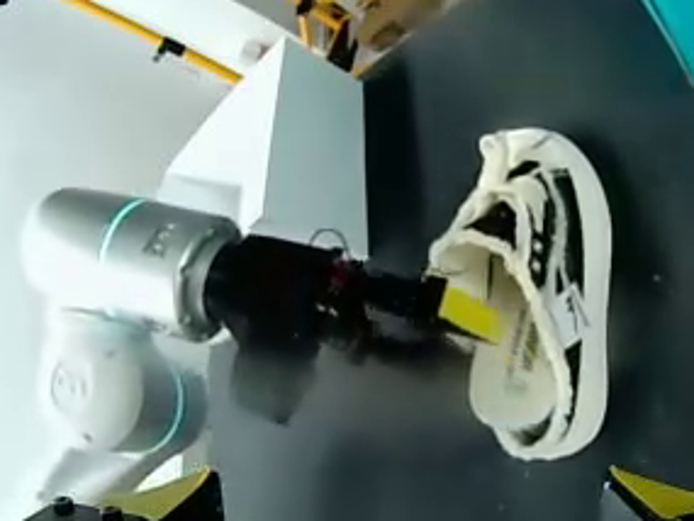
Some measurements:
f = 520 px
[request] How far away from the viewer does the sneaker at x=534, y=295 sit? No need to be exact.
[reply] 299 mm
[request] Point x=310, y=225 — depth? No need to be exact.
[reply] 537 mm
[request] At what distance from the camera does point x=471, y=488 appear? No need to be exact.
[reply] 382 mm
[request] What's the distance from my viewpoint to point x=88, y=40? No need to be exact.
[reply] 1758 mm
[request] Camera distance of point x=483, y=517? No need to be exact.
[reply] 363 mm
